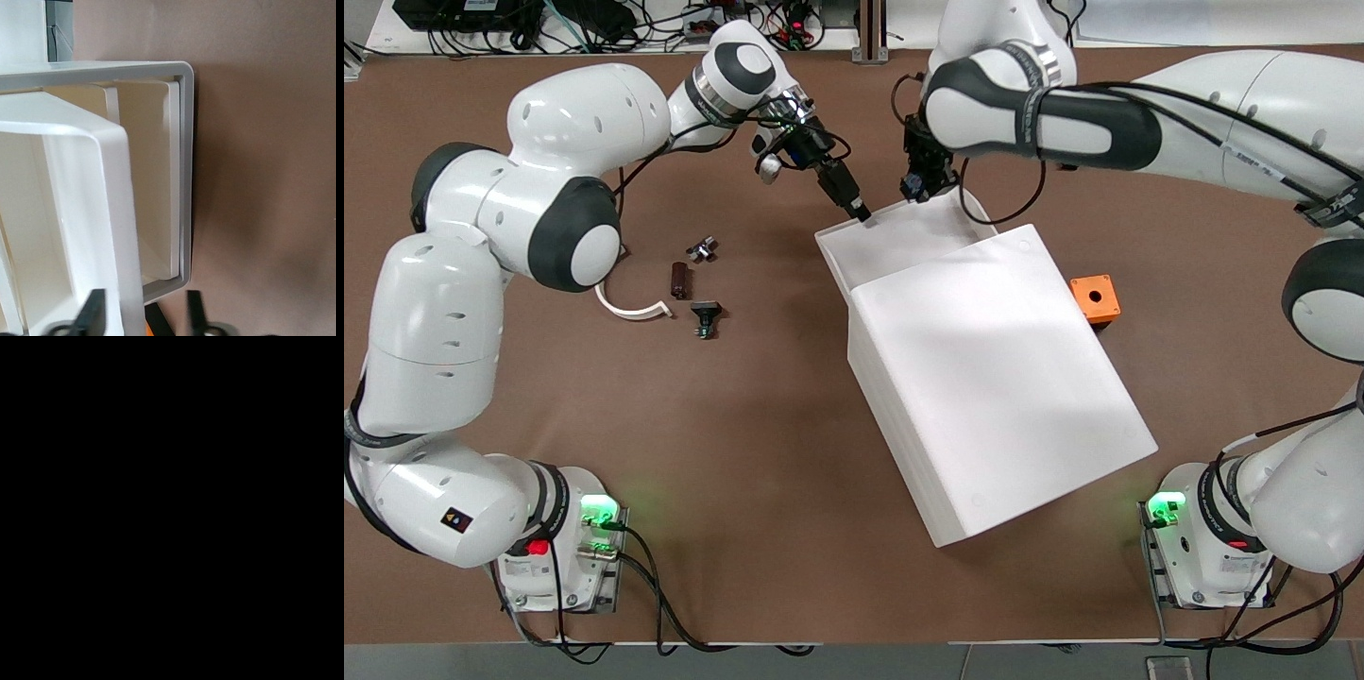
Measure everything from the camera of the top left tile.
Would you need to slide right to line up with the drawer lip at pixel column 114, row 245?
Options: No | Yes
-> No
